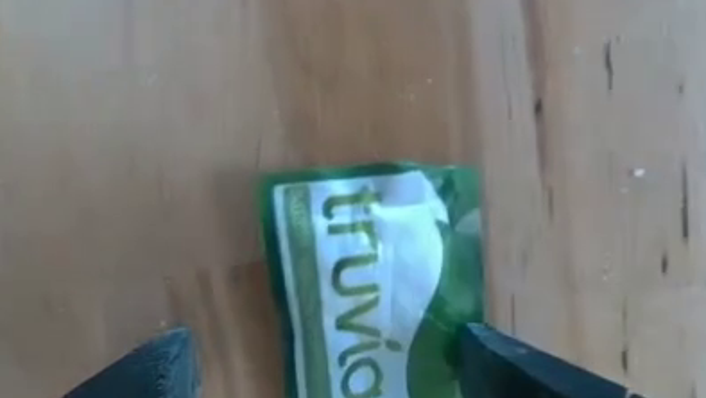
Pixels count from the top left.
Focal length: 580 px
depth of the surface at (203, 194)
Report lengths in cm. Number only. 9.8
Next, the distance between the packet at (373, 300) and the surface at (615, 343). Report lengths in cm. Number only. 4.7
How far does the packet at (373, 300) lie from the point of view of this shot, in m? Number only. 0.100
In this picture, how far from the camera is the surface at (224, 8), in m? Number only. 0.095
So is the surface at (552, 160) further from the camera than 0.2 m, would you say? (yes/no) no
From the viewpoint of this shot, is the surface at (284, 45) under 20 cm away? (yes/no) yes
